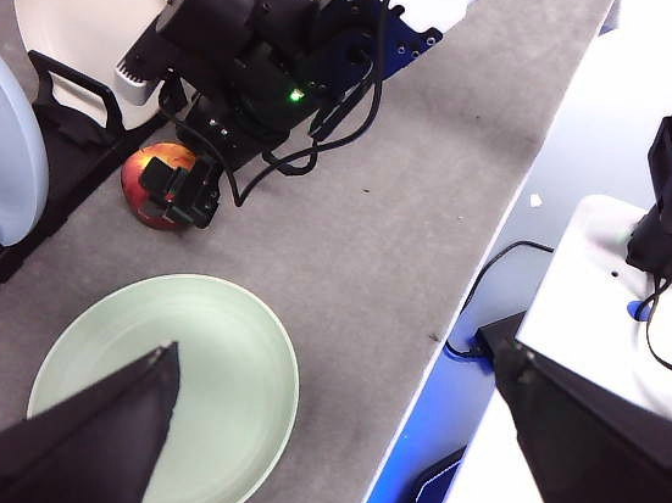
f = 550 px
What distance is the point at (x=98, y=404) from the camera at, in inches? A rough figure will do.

4 inches or so.

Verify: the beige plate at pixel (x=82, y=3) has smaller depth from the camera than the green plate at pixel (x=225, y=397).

no

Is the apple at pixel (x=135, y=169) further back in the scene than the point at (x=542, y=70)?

no

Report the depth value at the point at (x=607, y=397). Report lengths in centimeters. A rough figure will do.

Close to 10 centimeters.

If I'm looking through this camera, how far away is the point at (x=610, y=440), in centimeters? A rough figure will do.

Depth: 9 centimeters.

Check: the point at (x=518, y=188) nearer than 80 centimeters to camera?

yes

